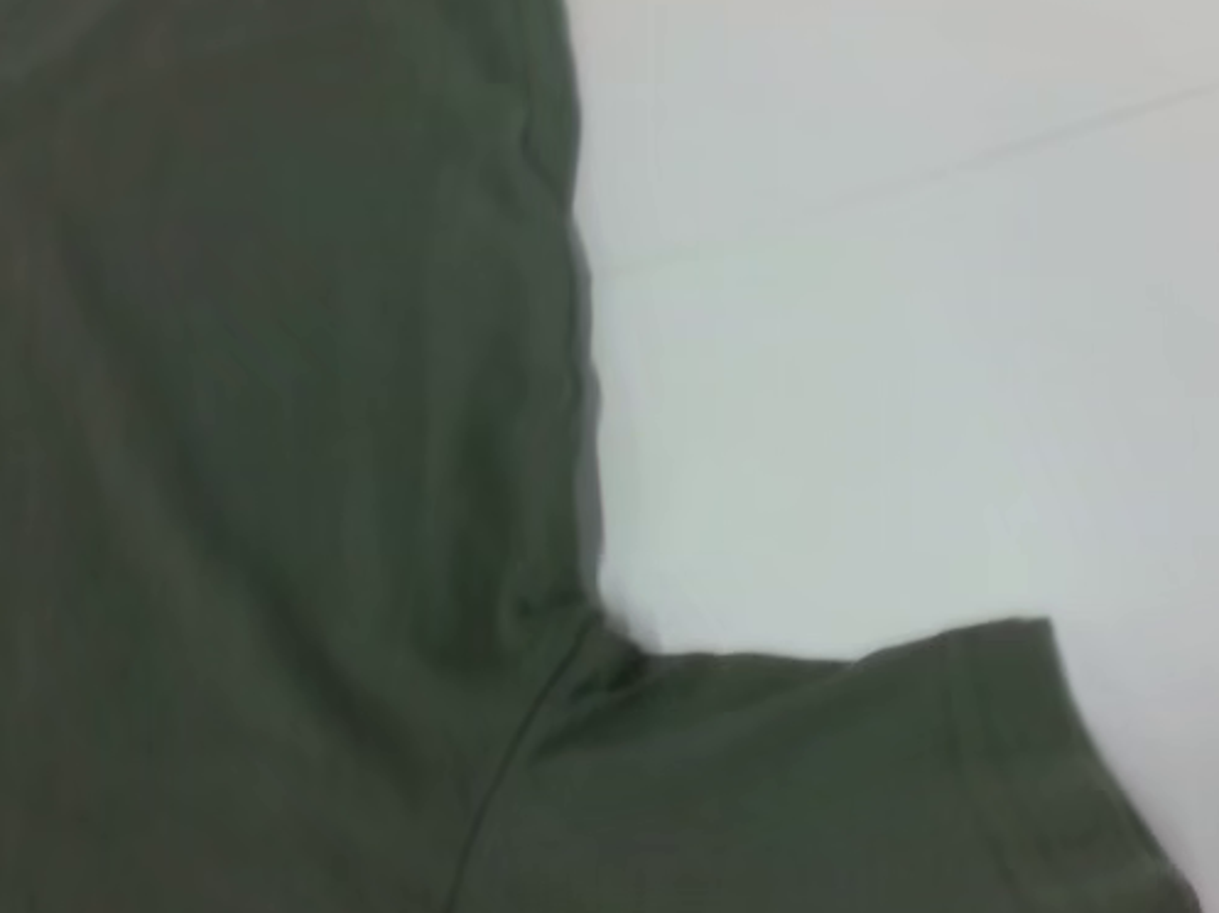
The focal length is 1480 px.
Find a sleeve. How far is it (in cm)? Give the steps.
Position in the image: (768, 882)
Opposite edges: (474, 862), (1168, 862)
Span in pixels = 1168 - 474 = 694 px
Actual span ≈ 12.9 cm
Depth = focal length * actual span / span in pixels = 1480 * 12.9 / 694 = 27.5 cm
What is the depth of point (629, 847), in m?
0.286
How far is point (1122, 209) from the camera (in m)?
0.324
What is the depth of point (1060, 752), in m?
0.275
